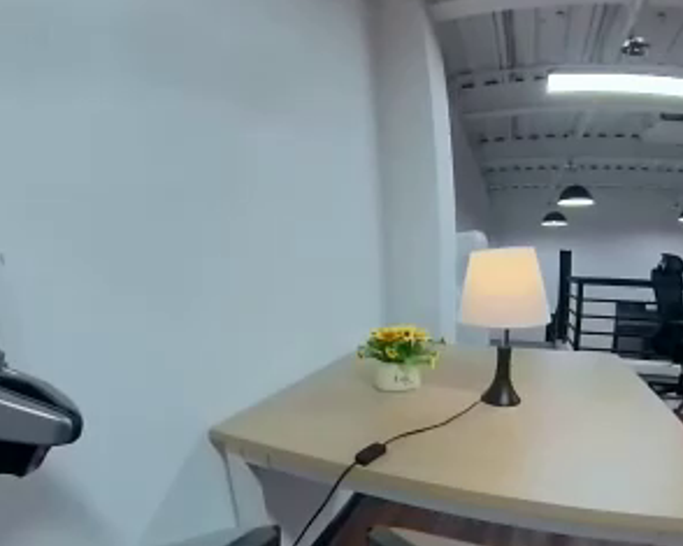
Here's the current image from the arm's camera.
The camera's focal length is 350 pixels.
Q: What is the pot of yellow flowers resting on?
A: On the wooden-topped table
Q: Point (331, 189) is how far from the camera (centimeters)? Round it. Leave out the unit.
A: 129
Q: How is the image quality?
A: The picture is somewhat soft and low in detail, but the main objects are still easy to make out.
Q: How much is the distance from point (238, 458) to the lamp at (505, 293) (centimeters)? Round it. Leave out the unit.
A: 69
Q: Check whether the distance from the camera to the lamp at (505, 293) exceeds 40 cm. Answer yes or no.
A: yes
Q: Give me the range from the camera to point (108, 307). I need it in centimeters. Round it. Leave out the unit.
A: 53
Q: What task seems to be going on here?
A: The robot may be about to operate the table lamp, though no action is clearly under way.
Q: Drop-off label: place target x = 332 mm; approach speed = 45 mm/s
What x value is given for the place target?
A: The place target x value is 332 mm.
